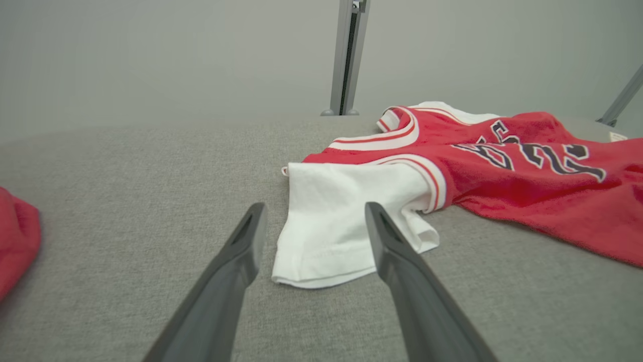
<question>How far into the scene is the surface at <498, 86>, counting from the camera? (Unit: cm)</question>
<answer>72 centimeters</answer>
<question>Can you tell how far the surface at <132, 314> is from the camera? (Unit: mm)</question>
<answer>128 millimeters</answer>
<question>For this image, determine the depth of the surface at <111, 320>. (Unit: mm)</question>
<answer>125 millimeters</answer>
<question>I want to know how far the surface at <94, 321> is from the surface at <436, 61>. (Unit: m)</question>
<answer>0.79 meters</answer>
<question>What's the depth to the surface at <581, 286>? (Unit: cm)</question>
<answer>16 centimeters</answer>
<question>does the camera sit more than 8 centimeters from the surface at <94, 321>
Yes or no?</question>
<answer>yes</answer>
